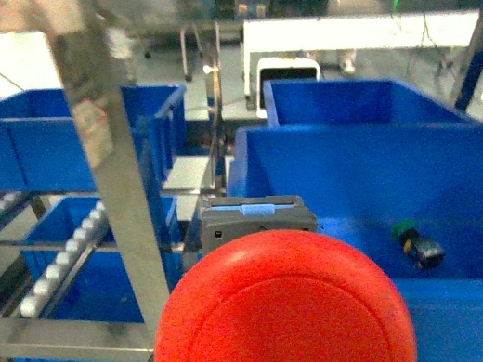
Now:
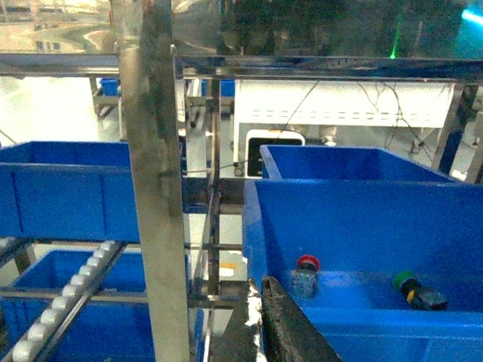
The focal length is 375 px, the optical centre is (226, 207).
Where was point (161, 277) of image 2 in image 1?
[134, 249]
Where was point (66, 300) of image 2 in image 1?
[69, 254]
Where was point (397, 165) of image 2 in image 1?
[410, 98]
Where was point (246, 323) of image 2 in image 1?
on the gripper
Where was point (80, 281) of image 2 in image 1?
[82, 235]
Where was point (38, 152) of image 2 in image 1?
[38, 102]
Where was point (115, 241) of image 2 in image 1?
hidden
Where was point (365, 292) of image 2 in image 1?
[362, 240]
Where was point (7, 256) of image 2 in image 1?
[16, 210]
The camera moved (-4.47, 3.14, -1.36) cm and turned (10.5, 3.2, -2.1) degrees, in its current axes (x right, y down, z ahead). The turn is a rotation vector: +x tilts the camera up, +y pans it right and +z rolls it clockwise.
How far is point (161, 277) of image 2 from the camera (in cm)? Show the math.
Match in image 1: (134, 249)
Lens distortion: small
With the camera's turn undone = (134, 249) rotated by (-10.5, -3.2, 2.1) degrees = (105, 318)
Disparity in x = 105 - 161 = -56 px
Pixels from centre = 105 - 226 = -121 px
Depth = (focal length * move right - pixels from centre * move ahead) / disparity = (375 * (-4.47) - (-121) * (-1.36)) / (-56) = (-1676.25 - 164.56) / (-56) = -1840.81 / (-56) = 32.9 cm
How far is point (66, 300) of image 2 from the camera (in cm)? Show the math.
Match in image 1: (69, 254)
Lens distortion: small
With the camera's turn undone = (69, 254) rotated by (-10.5, -3.2, 2.1) degrees = (34, 322)
Disparity in x = 34 - 66 = -32 px
Pixels from centre = 34 - 226 = -192 px
Depth = (focal length * move right - pixels from centre * move ahead) / disparity = (375 * (-4.47) - (-192) * (-1.36)) / (-32) = (-1676.25 - 261.12) / (-32) = -1937.37 / (-32) = 60.5 cm
